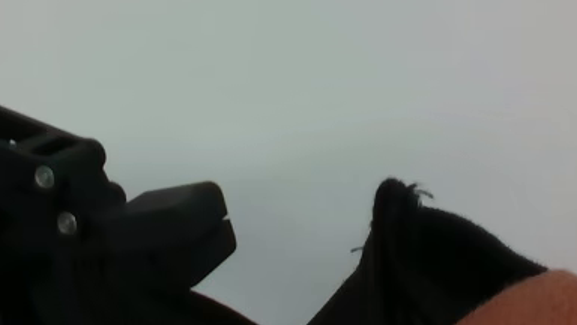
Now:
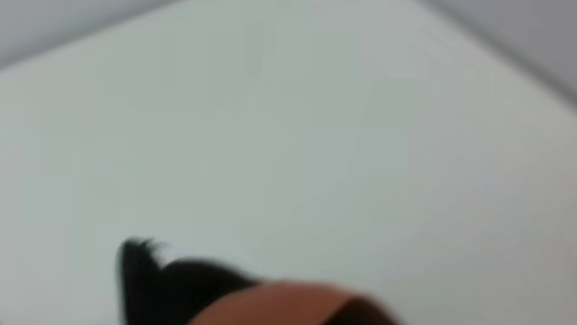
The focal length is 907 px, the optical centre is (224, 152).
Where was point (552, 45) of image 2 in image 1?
out of view
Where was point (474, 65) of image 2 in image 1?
out of view
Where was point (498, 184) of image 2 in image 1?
out of view
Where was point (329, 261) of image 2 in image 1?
[530, 193]
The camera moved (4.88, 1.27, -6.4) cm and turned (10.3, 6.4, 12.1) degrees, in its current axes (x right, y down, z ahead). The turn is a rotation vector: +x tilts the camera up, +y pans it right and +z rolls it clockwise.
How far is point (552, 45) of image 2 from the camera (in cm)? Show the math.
Match in image 1: out of view, so can't triangulate
Depth by eye ≈ 59.5 cm
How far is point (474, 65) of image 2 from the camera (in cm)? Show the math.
Match in image 1: out of view, so can't triangulate
Depth by eye ≈ 64.1 cm
